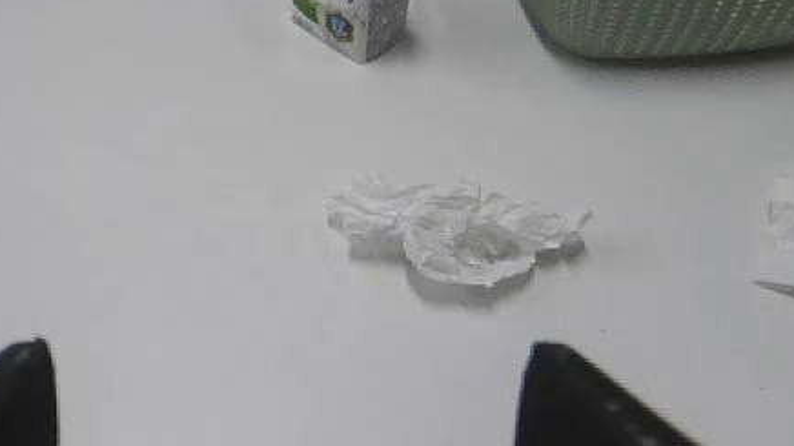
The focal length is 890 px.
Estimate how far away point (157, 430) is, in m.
0.377
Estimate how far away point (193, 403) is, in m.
0.385
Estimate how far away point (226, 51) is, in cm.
54.6
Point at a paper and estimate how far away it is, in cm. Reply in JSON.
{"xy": [465, 235], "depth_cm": 42.4}
